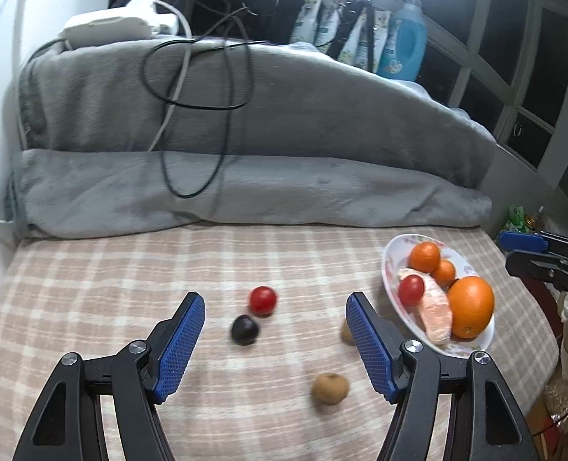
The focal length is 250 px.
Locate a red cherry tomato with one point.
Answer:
(263, 300)

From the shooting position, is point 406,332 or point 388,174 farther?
point 388,174

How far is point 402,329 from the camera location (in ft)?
0.77

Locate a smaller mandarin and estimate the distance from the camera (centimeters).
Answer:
(443, 272), 26.7 centimeters

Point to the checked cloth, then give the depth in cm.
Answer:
(124,286), 20.2 cm

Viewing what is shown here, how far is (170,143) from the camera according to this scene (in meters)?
0.27

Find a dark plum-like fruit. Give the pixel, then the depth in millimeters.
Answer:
(244, 330), 190 millimeters

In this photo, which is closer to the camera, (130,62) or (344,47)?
(130,62)

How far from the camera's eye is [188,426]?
130 millimetres

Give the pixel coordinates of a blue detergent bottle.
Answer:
[404,45]

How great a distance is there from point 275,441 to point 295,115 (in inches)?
12.85

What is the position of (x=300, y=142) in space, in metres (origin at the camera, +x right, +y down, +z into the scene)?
(0.021, -0.113, 0.310)

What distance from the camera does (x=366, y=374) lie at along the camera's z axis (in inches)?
7.57

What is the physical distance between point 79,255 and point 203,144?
19.5cm

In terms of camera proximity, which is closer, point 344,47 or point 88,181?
point 88,181

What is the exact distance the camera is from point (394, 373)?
66mm

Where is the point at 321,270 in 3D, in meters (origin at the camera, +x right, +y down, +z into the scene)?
(0.042, 0.045, 0.278)

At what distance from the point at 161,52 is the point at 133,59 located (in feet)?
0.11

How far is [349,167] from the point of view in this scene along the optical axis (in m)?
0.33

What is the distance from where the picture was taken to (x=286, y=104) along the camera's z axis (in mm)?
271

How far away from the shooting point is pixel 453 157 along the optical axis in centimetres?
38.6

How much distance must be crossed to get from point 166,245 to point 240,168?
0.12 metres

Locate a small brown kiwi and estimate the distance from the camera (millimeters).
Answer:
(330, 387), 160 millimeters
